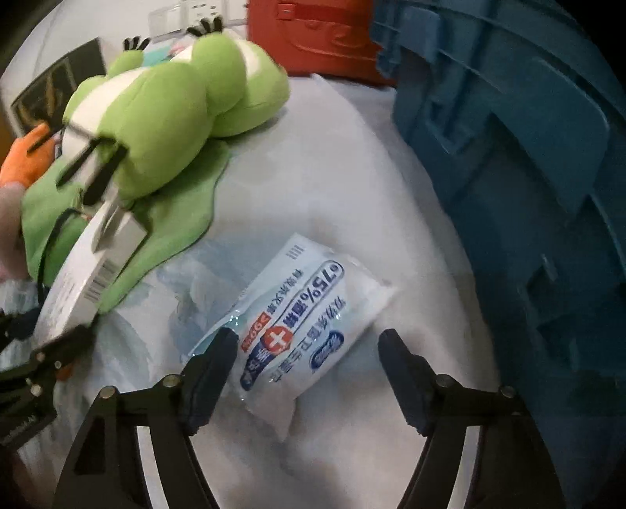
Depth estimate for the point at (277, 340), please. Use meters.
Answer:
0.111 meters
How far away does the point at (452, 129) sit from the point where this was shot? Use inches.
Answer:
4.1 inches
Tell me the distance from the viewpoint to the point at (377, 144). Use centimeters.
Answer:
21.4 centimeters
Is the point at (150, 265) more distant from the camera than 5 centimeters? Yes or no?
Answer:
yes
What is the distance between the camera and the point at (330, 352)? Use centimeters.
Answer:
11.3 centimeters
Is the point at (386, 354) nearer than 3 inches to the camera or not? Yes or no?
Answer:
no
